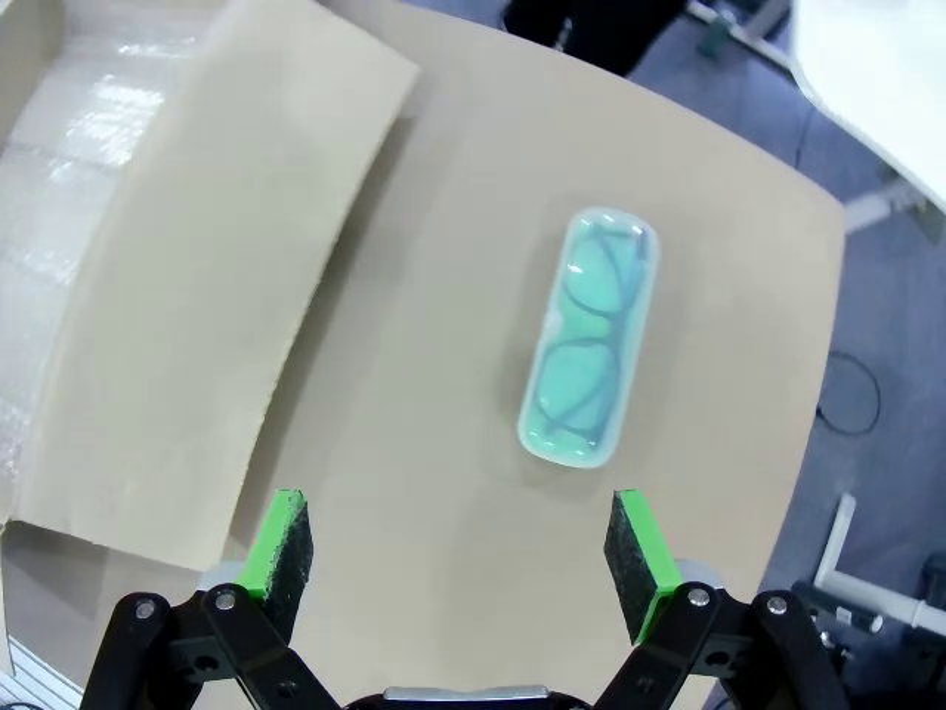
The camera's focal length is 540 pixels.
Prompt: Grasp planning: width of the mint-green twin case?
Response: 6.1 cm

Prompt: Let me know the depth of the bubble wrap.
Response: 31.0 cm

